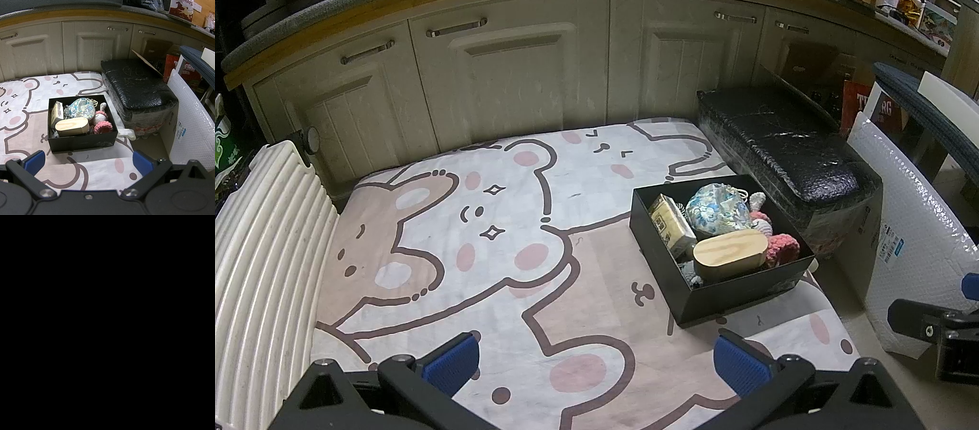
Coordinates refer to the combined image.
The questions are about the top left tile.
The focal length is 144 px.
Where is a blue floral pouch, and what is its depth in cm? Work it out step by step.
Location: (82, 107)
Endpoints: (67, 106), (95, 110)
Span in the image = sqrt((95 - 67)^2 + (110 - 106)^2) = 28 px
Physical span ≈ 9.6 cm
Distance from the camera = focal length * physical span / span in the image = 144 * 9.6 / 28 = 49.4 cm
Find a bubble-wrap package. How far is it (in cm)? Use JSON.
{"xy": [195, 121], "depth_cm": 40.6}
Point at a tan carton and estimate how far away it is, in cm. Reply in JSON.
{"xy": [57, 112], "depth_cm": 44.2}
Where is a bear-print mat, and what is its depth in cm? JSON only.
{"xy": [10, 121], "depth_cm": 49.9}
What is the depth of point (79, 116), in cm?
44.9
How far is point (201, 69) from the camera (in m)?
0.389
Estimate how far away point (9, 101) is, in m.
0.579
